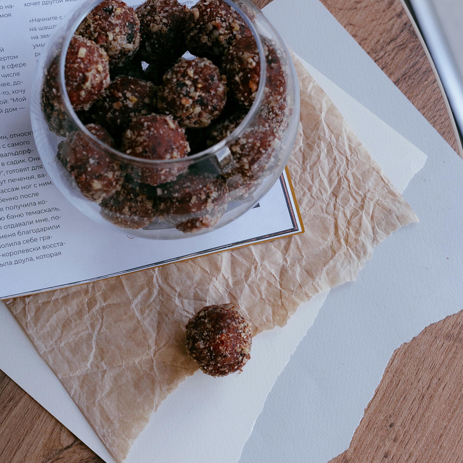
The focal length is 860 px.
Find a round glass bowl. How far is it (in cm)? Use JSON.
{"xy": [197, 172], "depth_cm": 35.2}
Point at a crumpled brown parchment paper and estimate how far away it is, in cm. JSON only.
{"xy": [258, 278], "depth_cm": 44.6}
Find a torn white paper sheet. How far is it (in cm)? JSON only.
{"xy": [168, 434], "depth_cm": 42.8}
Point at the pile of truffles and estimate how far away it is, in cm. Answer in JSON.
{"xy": [163, 109], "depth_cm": 35.5}
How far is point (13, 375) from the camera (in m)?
0.428
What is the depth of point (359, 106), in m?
0.469
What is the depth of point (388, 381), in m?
0.446
